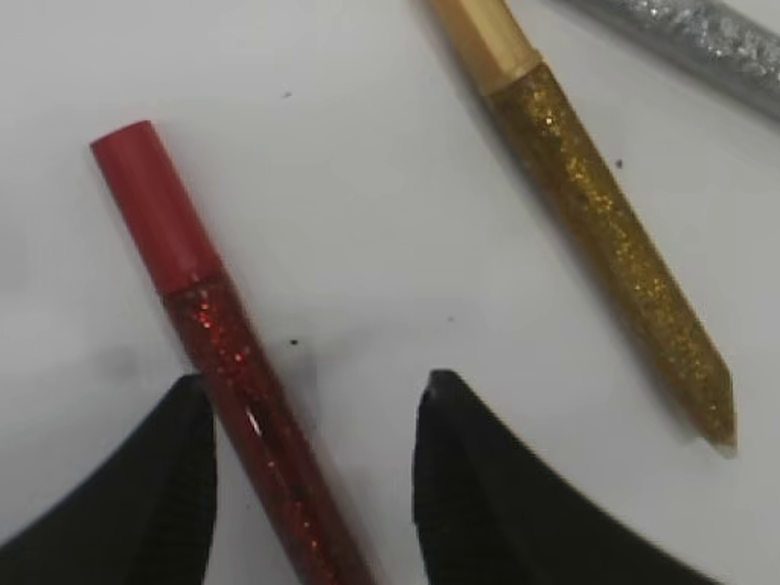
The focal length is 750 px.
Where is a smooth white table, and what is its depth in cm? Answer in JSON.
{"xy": [14, 84], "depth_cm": 14.4}
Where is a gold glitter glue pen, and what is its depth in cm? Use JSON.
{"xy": [576, 182], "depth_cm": 15.5}
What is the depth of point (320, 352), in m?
0.16
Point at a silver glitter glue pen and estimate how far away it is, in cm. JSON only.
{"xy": [629, 0], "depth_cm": 15.5}
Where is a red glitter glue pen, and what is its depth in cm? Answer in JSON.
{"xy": [233, 375], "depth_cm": 14.3}
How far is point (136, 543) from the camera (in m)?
0.07
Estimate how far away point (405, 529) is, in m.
0.17
